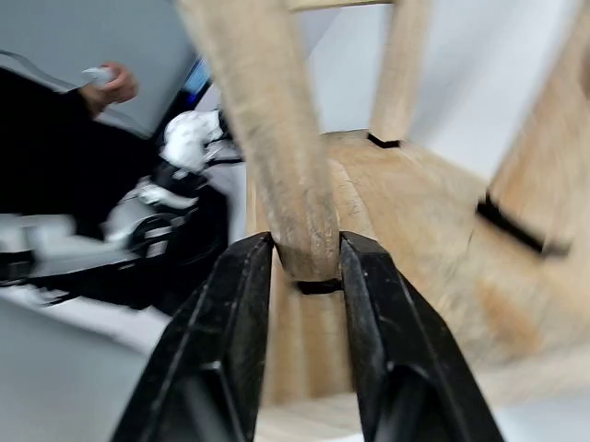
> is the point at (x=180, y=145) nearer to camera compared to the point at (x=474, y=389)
No.
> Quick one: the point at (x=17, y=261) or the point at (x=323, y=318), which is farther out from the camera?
The point at (x=17, y=261).
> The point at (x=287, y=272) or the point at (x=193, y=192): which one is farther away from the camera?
The point at (x=193, y=192).
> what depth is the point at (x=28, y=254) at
Approx. 29.8 cm.
